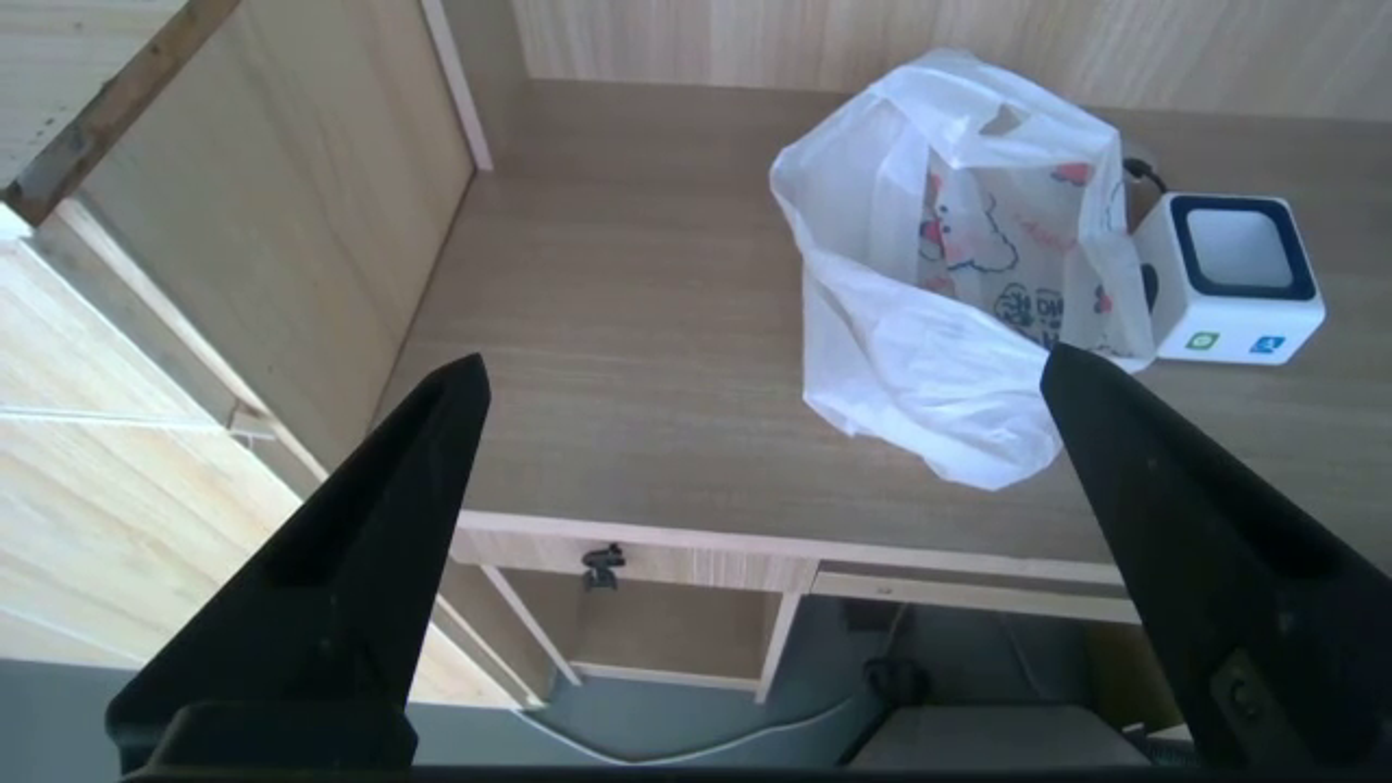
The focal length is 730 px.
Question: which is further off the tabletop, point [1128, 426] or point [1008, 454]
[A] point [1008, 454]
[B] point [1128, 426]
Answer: [B]

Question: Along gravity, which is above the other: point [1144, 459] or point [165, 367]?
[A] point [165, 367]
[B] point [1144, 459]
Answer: [B]

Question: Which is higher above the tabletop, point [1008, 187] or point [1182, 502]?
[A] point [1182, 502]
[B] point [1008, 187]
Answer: [A]

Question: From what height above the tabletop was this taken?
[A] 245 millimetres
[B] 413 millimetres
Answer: [B]

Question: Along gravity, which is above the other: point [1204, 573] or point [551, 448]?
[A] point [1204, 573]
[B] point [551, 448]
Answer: [A]

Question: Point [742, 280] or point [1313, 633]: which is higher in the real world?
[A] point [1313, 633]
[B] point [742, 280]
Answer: [A]

